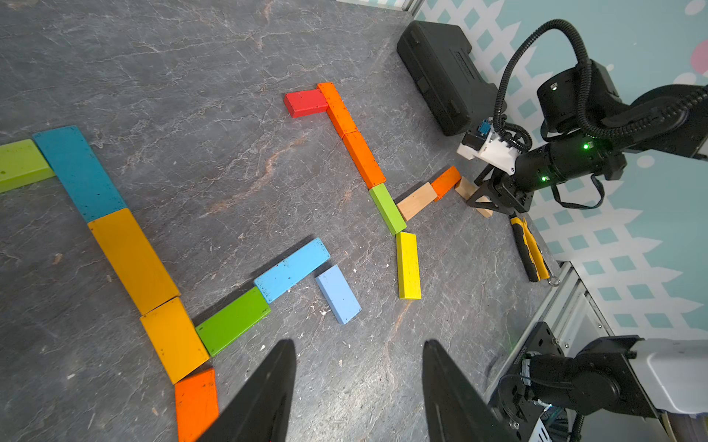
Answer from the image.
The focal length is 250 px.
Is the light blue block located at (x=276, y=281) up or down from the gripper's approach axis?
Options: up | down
down
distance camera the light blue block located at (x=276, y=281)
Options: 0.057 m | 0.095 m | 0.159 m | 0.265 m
0.265 m
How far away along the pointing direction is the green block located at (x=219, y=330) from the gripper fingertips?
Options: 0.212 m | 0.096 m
0.096 m
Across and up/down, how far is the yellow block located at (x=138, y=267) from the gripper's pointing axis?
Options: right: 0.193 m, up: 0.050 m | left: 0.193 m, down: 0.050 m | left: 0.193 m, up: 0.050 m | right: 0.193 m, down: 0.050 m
left: 0.193 m, down: 0.050 m
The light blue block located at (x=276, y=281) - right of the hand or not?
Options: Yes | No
No
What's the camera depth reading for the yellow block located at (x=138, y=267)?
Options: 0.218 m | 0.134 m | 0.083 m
0.218 m
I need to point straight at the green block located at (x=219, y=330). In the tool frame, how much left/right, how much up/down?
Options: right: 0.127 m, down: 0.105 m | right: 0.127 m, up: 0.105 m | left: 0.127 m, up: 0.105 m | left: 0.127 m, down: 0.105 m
left: 0.127 m, down: 0.105 m
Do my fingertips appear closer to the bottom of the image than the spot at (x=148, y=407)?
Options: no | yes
no
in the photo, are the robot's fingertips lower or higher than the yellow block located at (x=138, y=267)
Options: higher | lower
lower
